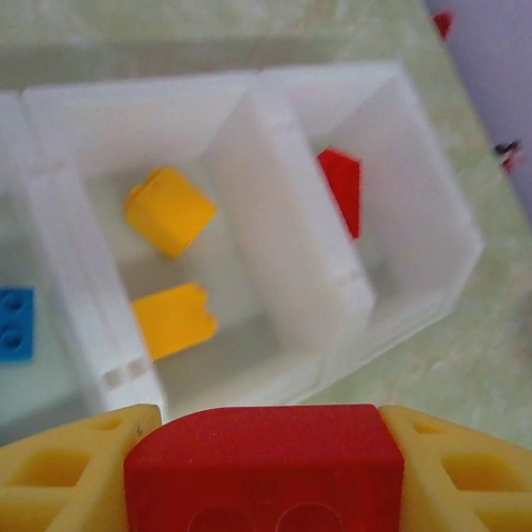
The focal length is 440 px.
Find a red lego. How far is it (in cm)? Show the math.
Location: (277, 468)
Endpoints: (124, 468), (402, 468)
Size in pixels = 402 - 124 = 278 px
Real size: about 4.4 cm
Depth = focal length * real size / size in pixels = 440 * 4.4 / 278 = 7.0 cm
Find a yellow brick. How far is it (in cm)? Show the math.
Location: (169, 211)
Endpoints: (141, 185), (196, 236)
Size in pixels = sqrt((196 - 141)^2 + (236 - 185)^2) = 75 px
Real size: about 4.1 cm
Depth = focal length * real size / size in pixels = 440 * 4.1 / 75 = 24.1 cm
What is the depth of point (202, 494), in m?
0.069
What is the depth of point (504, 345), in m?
0.392
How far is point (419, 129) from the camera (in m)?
0.294
